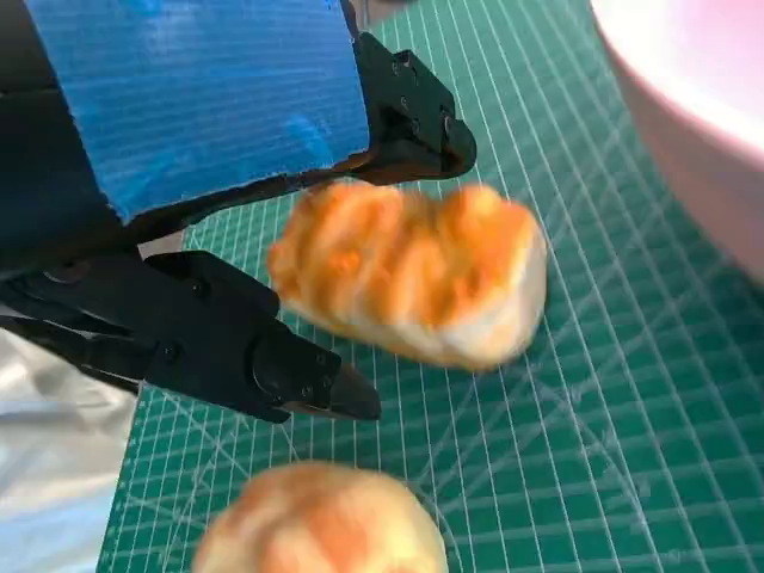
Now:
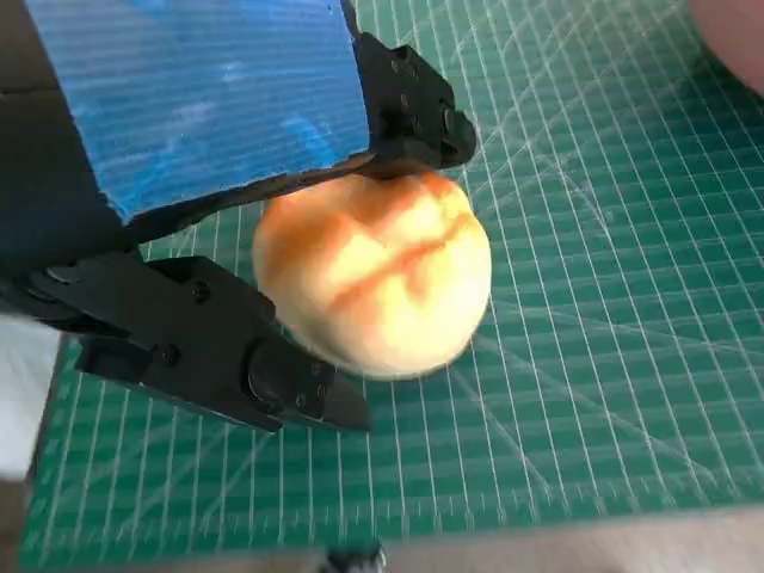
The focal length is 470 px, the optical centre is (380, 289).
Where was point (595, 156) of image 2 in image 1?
[623, 376]
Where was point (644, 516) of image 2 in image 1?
out of view
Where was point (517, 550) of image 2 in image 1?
out of view
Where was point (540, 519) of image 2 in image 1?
out of view
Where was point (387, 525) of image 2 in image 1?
out of view
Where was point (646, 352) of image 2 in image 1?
out of view
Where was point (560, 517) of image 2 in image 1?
out of view
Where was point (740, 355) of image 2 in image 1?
out of view
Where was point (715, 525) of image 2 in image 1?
out of view
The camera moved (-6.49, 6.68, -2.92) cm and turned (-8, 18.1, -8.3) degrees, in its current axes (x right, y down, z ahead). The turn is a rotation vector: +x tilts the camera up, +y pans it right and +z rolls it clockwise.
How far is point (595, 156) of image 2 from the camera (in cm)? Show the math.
In image 1: (623, 376)
Lens distortion: small
Corrected for the turn = (623, 376) rotated by (8, -18.1, 8.3) degrees = (446, 324)
Parallax in y = 324 − 156 = 168 px
Pixels from centre = 324 − 289 = 35 px
Depth = (focal length × move down − pixels from centre × move ahead) / parallax = (470 × 6.68 − 35 × (-2.92)) / 168 = (3139.6 − (-102.2)) / 168 = 3241.8 / 168 = 19.3 cm
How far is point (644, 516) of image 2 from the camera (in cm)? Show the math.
In image 1: out of view, so can't triangulate
Estimated depth ≈ 13.3 cm
